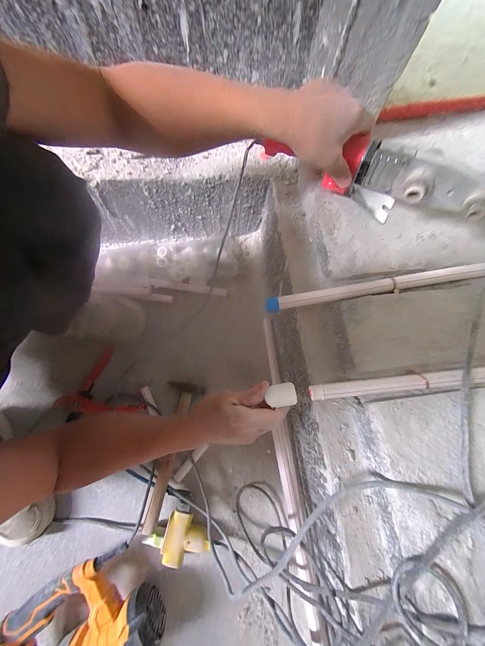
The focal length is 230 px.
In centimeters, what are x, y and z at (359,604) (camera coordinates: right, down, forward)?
(14.7, 35.4, 28.7)

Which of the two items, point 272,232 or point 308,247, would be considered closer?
point 308,247

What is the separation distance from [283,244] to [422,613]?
519mm

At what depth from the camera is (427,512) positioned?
0.267 metres

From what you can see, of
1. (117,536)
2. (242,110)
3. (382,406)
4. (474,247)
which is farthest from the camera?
(117,536)

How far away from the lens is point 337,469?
1.069 feet

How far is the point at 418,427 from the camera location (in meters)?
0.299

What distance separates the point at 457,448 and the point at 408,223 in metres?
0.342

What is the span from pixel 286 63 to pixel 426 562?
722mm

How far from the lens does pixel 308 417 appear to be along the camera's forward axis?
385 millimetres

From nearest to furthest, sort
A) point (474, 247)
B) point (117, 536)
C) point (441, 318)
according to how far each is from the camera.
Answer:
point (441, 318) → point (474, 247) → point (117, 536)

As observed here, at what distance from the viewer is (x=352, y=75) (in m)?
0.337

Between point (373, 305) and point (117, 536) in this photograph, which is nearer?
point (373, 305)

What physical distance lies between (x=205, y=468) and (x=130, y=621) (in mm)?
247

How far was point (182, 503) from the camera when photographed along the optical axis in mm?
490

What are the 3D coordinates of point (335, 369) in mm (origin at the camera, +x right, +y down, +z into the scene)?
(149, 75, 370)

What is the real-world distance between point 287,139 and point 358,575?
55.9 centimetres

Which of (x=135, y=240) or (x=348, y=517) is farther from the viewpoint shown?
(x=135, y=240)

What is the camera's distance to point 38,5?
308 mm

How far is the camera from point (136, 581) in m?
0.467

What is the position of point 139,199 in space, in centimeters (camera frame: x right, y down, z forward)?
(-22.9, -27.3, 50.5)

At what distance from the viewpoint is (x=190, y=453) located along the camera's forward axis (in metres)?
0.521

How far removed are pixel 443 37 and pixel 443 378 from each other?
0.824 meters
